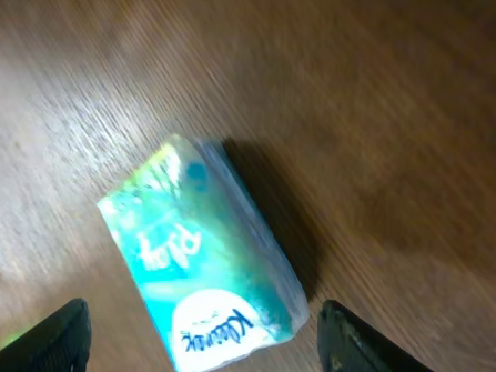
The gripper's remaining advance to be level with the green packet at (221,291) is 2.1cm.
